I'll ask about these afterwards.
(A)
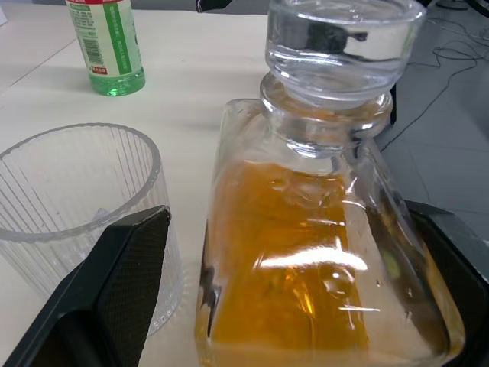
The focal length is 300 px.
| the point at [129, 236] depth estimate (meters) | 0.071 |
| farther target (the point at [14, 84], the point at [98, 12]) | point at [14, 84] |
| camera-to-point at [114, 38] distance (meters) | 0.310 |
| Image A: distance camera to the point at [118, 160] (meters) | 0.148 |
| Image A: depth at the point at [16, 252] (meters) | 0.098 |
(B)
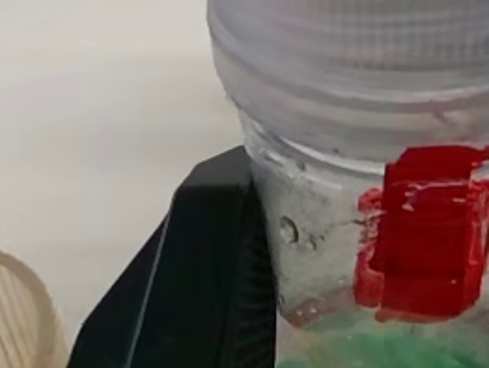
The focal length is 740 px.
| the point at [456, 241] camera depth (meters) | 0.066 |
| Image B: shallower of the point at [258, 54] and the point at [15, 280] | point at [258, 54] |
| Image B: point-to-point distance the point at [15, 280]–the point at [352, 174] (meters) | 0.135 |
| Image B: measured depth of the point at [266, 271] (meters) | 0.078 |
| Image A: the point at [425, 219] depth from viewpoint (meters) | 0.074 |
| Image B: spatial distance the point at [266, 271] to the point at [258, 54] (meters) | 0.026 |
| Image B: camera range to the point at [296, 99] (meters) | 0.060 |
